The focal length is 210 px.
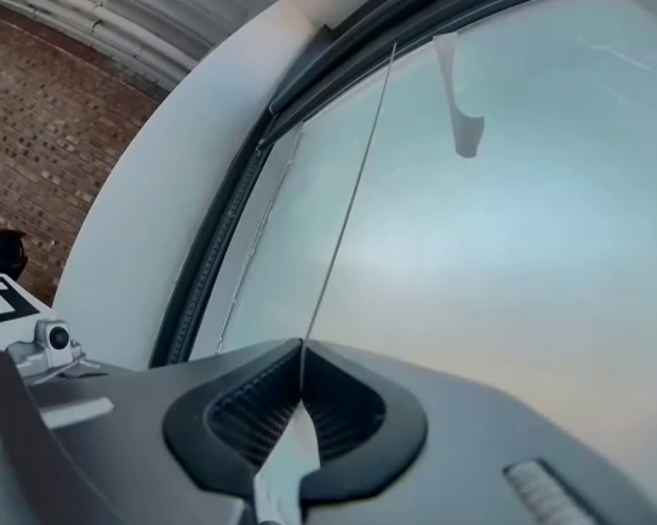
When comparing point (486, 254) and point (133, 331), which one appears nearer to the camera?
point (486, 254)

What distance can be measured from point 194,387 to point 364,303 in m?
0.174

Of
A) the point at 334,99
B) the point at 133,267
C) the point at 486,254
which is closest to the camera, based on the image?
the point at 486,254

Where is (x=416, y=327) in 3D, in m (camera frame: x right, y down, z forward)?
(0.071, 0.053, 0.169)

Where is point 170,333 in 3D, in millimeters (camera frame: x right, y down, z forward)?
(-327, 160, 383)

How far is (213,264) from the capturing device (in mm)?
410

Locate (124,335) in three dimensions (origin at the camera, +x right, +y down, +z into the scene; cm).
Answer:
(-42.6, 17.5, 34.2)

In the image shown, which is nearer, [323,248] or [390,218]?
[390,218]

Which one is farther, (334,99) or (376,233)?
(334,99)

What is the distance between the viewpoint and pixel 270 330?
308 mm

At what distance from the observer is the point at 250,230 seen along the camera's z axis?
0.453 m

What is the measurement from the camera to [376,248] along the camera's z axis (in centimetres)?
22.6

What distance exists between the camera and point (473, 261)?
0.503 feet

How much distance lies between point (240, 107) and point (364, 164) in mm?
472

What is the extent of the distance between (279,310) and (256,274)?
12.6cm

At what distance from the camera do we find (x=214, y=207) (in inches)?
17.54

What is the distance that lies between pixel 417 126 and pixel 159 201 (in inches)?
20.34

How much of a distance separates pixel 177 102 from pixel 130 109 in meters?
1.317

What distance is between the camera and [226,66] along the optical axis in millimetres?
436

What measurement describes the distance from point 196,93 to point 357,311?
2.099 feet

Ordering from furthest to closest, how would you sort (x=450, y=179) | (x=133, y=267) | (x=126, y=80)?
1. (x=126, y=80)
2. (x=133, y=267)
3. (x=450, y=179)

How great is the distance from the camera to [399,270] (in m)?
0.199

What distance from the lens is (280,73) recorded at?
1.864 feet
